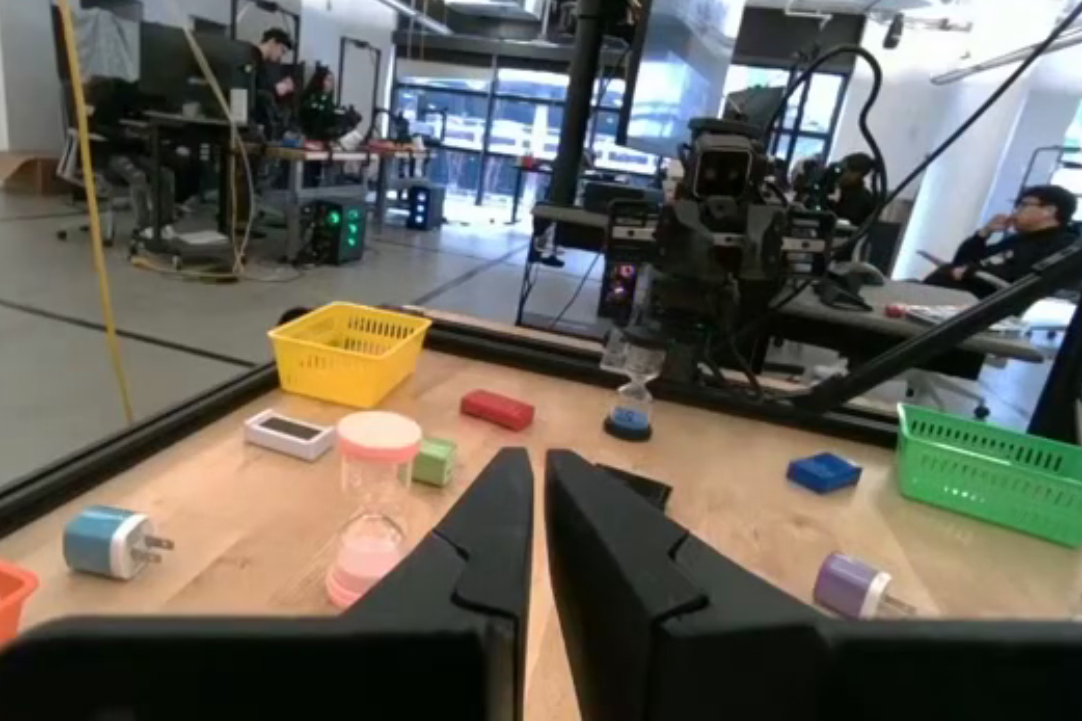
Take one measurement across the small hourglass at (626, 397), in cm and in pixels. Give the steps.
Physical size ≈ 10.4 cm
Opposite edges: (619, 437), (639, 328)
Size in pixels = √((639 − 619)² + (437 − 328)²) = 111 px
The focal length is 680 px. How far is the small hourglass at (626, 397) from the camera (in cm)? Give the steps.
Distance = focal length × physical size ÷ size in pixels = 680 × 10.4 ÷ 111 = 63.7 cm
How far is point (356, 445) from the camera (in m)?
0.33
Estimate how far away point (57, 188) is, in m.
5.33
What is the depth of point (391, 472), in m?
0.34
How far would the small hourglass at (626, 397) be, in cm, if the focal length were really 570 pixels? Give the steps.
Distance = focal length × physical size ÷ size in pixels = 570 × 10.4 ÷ 111 = 53.4 cm
